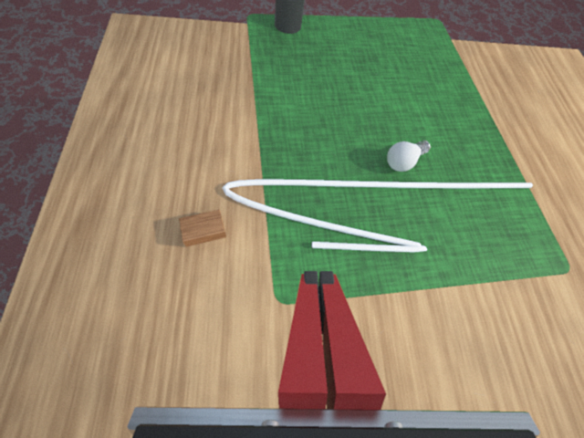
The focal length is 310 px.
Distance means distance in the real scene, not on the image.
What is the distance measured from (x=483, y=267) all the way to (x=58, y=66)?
5.698ft

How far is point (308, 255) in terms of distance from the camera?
0.274 metres

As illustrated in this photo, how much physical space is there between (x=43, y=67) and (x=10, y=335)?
1575mm

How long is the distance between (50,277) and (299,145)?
251 mm

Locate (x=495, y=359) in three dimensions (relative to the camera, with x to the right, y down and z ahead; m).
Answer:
(0.167, 0.115, 0.251)

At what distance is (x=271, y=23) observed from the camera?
1.356 ft

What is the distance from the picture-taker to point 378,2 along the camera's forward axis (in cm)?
179.1

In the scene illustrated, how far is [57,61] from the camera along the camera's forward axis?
1.339m

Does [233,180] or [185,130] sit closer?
[233,180]

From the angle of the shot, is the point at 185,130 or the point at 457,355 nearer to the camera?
the point at 457,355

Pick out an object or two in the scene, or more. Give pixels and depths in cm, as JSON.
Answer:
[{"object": "bulb", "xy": [406, 154], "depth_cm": 30.0}, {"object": "block", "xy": [202, 227], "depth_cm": 26.1}, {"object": "cylinder", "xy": [288, 15], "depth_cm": 38.6}]

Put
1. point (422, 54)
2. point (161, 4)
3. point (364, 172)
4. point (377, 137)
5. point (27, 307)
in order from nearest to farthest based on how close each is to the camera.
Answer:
1. point (27, 307)
2. point (364, 172)
3. point (377, 137)
4. point (422, 54)
5. point (161, 4)

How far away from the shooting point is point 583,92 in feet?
1.364

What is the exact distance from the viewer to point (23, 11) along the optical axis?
1.457m

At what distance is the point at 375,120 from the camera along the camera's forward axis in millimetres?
354

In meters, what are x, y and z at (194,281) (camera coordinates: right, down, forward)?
(-0.081, 0.052, 0.254)

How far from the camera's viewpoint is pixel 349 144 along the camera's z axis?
13.17 inches

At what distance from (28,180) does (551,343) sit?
1438 mm
